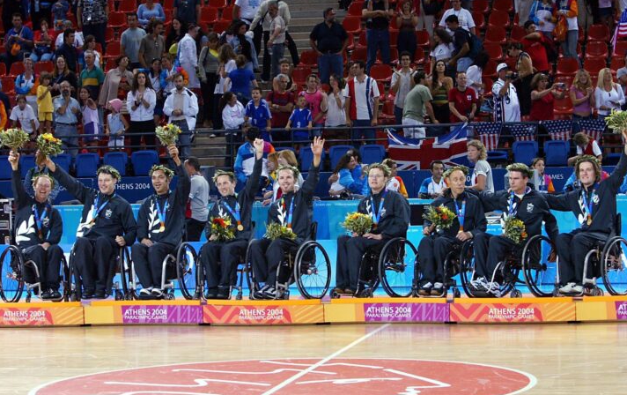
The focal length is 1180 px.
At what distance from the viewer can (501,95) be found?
56.7 ft

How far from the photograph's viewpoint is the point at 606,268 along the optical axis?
1148 centimetres

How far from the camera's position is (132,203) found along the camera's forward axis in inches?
685

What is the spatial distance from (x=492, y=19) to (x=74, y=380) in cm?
1315

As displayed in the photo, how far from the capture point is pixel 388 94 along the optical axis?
1916cm

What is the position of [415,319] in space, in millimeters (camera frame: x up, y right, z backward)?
(-1233, 1028, -11975)

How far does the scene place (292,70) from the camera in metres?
20.2

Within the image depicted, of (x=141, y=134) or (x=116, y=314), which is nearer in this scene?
(x=116, y=314)

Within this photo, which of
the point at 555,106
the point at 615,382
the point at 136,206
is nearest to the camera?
the point at 615,382

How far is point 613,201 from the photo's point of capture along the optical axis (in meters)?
11.9

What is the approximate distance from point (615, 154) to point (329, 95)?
4.33 metres

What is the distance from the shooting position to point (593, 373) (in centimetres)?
868

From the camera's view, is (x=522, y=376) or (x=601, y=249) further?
(x=601, y=249)

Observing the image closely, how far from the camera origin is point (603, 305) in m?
11.6

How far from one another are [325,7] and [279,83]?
427 centimetres

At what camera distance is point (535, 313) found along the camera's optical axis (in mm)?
11685

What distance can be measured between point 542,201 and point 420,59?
8.15 m

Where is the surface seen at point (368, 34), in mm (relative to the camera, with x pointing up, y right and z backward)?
(2692, 912, -19607)

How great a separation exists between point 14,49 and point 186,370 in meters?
14.4

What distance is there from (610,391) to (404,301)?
4125mm

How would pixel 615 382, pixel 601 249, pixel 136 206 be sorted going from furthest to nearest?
pixel 136 206 > pixel 601 249 > pixel 615 382

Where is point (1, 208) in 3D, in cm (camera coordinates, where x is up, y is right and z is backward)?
(-15, -423, -1610)

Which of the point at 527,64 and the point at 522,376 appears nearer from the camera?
the point at 522,376
